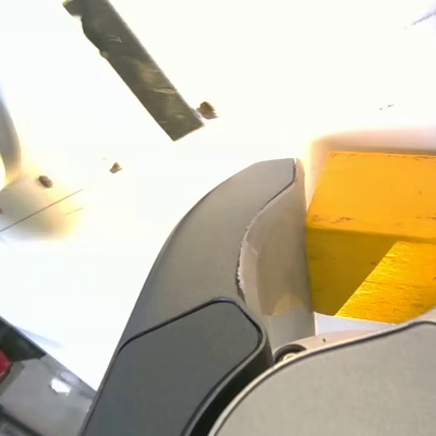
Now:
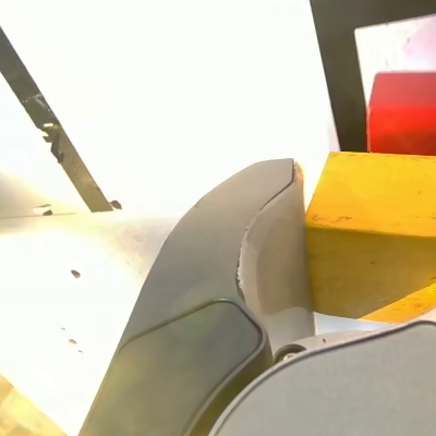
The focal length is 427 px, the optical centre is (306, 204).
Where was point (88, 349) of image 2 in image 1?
hidden
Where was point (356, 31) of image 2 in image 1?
out of view
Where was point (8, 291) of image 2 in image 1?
[111, 313]
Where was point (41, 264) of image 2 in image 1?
[137, 261]
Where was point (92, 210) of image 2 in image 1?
[179, 136]
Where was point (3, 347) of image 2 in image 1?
hidden
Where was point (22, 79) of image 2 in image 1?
out of view
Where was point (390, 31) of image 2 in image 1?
out of view
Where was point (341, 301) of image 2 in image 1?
moved
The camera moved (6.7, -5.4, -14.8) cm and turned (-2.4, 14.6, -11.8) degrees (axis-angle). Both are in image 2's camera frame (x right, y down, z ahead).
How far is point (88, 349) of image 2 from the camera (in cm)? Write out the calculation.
Match in image 1: hidden, so can't triangulate
Depth by eye ≈ 43.0 cm
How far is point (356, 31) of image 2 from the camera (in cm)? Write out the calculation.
Match in image 1: out of view, so can't triangulate
Depth by eye ≈ 19.3 cm
